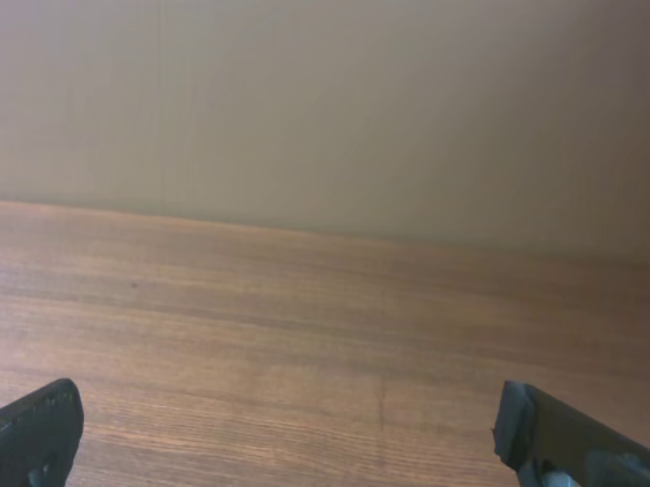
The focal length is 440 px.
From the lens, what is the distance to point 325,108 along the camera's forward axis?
57.4 centimetres

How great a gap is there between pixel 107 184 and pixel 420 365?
500 millimetres

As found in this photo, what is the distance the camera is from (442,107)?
1.881ft

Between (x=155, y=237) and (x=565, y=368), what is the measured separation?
1.583 feet

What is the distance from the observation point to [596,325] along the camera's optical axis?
486mm

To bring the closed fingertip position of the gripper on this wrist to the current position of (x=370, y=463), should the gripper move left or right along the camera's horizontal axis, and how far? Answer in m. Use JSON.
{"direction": "right", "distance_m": 0.037}

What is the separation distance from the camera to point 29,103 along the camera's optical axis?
569 millimetres

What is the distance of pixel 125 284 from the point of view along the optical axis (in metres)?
0.454

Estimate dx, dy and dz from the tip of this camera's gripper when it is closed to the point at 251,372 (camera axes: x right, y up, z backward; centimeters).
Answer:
(-5.5, -7.2, -26.6)

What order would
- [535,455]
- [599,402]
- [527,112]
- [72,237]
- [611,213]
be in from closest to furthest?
[535,455] → [599,402] → [72,237] → [527,112] → [611,213]

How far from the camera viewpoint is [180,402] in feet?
1.061

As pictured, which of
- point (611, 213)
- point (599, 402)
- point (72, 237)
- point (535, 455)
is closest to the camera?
point (535, 455)

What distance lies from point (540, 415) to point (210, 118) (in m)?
0.568

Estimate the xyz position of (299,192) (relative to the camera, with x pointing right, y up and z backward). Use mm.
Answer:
(-36, 72, -624)

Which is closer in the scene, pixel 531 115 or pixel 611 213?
pixel 531 115

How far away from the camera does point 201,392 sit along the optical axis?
33.4cm

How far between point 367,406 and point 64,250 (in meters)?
0.398

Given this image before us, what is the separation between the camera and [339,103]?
1.875 ft

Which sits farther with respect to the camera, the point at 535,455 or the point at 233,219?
the point at 233,219

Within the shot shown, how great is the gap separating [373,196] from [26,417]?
57.5 cm

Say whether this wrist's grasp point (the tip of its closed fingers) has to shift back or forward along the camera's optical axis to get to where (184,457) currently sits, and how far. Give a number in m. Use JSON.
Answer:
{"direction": "forward", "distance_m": 0.188}

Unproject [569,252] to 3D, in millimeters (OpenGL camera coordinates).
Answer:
(353, -13, -657)

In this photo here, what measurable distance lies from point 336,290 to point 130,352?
224mm

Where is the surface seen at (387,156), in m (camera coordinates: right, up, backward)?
(0.084, 0.118, -0.602)

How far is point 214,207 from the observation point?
2.080 feet

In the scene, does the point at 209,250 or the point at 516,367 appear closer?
the point at 516,367

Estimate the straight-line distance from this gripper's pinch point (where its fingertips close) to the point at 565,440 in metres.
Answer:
0.051
